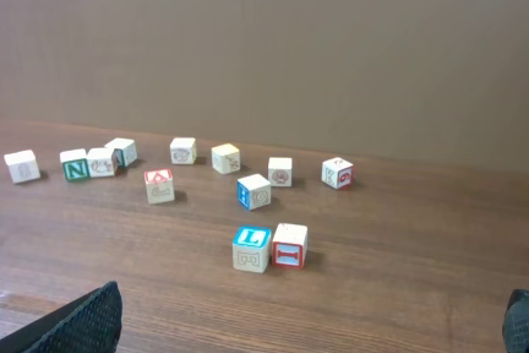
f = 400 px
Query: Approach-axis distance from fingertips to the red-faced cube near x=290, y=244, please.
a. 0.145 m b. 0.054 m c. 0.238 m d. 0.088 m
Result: c
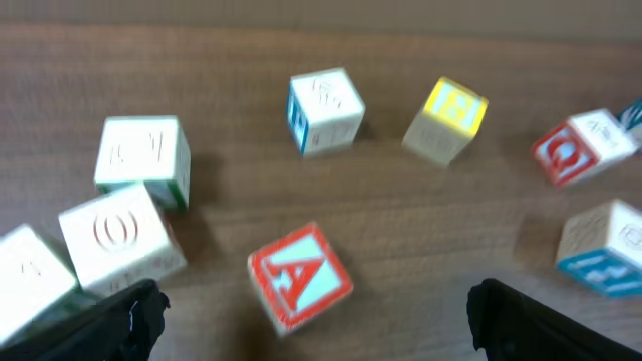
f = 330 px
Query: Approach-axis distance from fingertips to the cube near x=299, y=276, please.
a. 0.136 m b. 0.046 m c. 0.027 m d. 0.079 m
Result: c
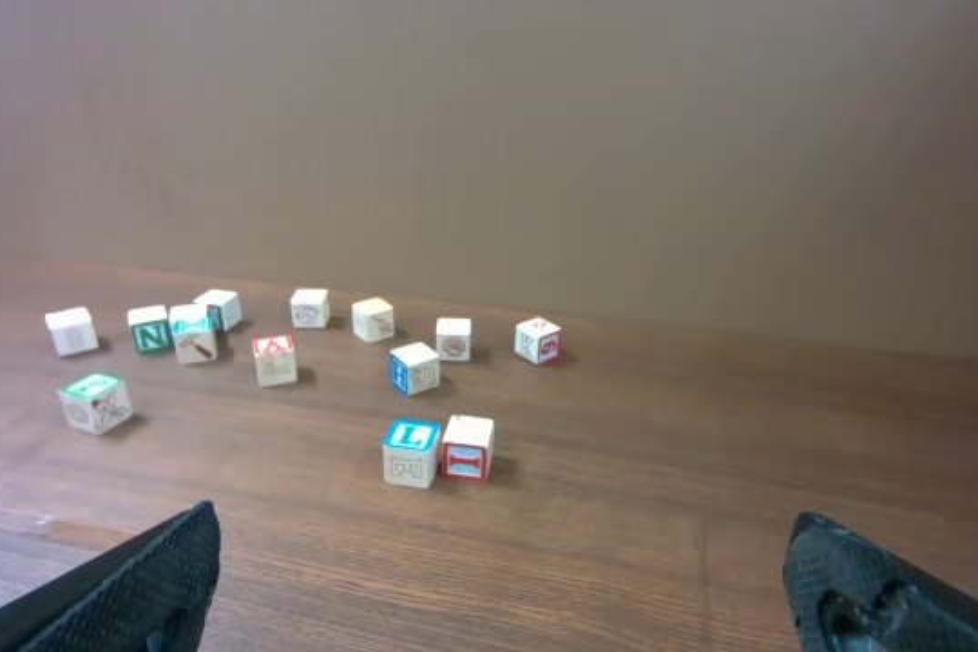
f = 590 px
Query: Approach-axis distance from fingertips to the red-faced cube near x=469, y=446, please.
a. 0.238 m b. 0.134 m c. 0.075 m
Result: a
